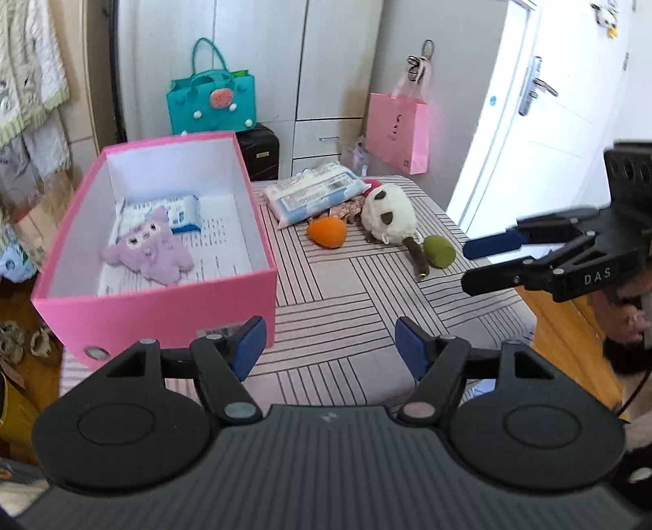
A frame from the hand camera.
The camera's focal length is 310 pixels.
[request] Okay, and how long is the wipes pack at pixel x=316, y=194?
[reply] 13.9 centimeters
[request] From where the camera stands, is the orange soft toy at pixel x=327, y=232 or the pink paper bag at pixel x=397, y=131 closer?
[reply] the orange soft toy
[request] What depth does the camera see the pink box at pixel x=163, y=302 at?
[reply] 18.9 centimeters
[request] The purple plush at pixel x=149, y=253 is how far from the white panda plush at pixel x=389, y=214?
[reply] 30.2 centimeters
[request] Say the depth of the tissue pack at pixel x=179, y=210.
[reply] 39.5 centimeters
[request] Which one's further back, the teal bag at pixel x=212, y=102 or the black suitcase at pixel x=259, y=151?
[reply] the black suitcase
